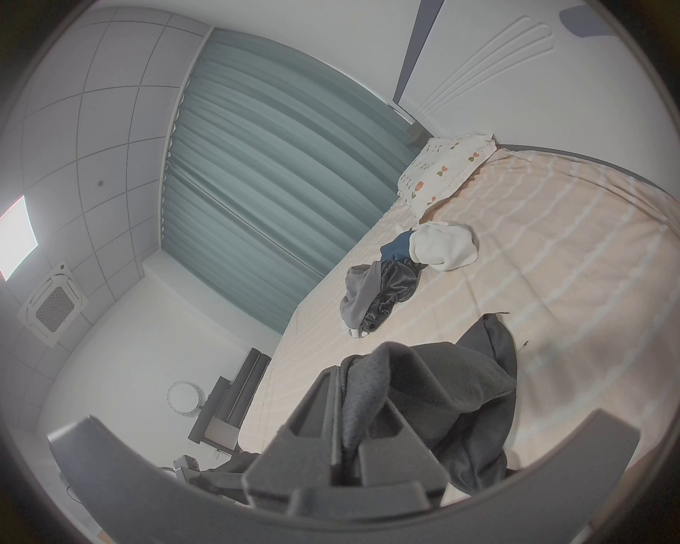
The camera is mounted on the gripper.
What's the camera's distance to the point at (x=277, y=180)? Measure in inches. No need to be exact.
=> Its depth is about 62 in.
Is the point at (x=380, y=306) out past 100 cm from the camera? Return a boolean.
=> false
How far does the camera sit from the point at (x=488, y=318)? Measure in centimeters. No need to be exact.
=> Somewhere near 25 cm.
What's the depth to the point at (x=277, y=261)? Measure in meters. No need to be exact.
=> 2.15 m or so.
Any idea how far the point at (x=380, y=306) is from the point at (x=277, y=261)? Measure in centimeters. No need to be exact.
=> Around 183 cm, point to point.
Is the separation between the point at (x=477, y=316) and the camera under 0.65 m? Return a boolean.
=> true
